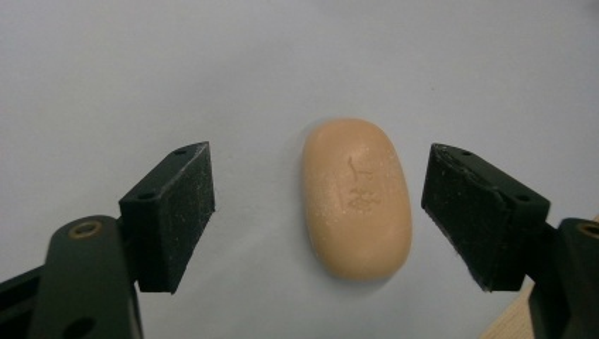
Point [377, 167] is 1 inch above the table.
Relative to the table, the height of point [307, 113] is 0 inches.
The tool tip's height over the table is 3 inches.
